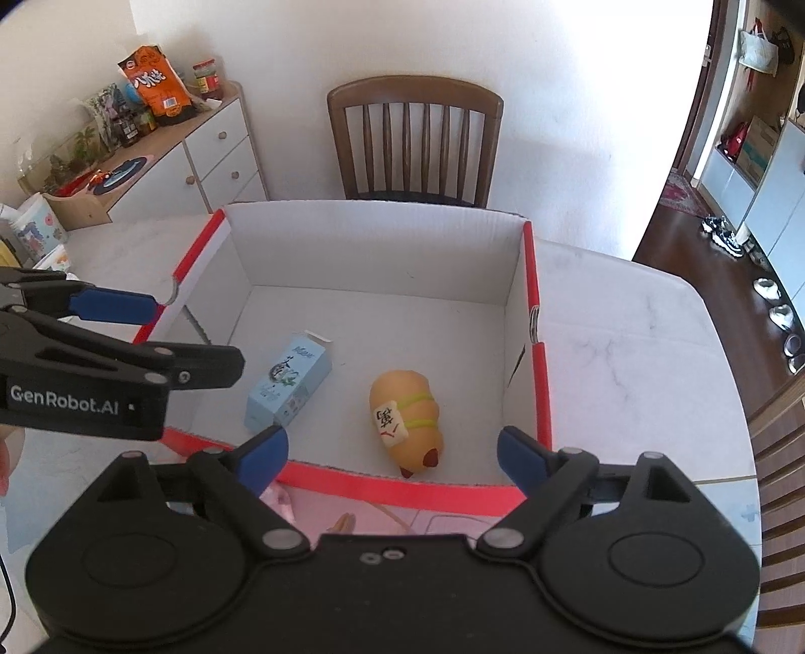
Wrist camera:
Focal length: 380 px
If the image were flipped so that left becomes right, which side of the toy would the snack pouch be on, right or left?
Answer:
Right.
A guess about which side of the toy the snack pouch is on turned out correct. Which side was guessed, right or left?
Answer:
Left.
